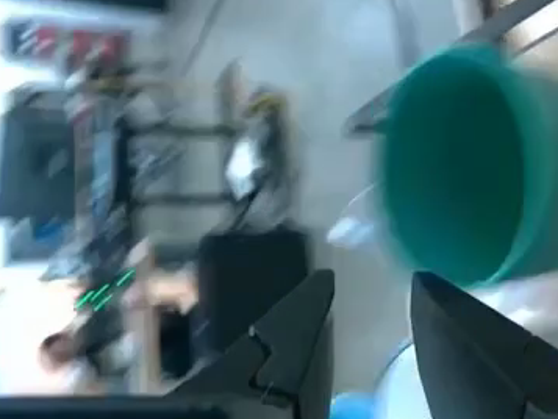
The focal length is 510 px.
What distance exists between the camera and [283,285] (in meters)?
2.626

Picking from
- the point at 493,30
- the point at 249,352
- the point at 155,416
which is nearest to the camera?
the point at 155,416

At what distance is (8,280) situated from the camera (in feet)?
12.671

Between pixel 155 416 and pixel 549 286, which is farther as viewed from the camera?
pixel 549 286

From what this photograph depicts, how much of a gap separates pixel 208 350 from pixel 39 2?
306.2 cm

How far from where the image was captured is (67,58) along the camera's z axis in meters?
4.059

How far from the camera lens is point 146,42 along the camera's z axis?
427.2 centimetres

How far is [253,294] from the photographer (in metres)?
2.555

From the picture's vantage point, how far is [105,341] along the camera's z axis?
116.61 inches

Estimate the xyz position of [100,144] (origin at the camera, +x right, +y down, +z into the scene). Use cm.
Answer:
(-99.6, -36.7, 295.3)

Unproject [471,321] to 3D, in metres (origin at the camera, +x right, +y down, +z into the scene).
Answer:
(0.030, 0.018, 0.077)

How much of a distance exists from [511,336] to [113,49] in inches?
178.79

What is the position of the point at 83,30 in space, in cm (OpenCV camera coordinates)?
(-151.5, -139.9, 408.1)

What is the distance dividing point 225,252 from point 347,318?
0.705 meters

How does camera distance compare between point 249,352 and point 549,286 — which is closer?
point 249,352

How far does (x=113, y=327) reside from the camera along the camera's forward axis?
2.984 m

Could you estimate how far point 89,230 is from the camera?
2939 millimetres

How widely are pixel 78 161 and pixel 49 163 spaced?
151 mm

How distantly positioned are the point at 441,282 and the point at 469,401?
0.029 metres

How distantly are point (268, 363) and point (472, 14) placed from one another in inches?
19.13

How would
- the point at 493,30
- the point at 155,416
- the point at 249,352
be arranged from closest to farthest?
the point at 155,416
the point at 249,352
the point at 493,30

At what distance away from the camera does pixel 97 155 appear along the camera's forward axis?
2.950 metres
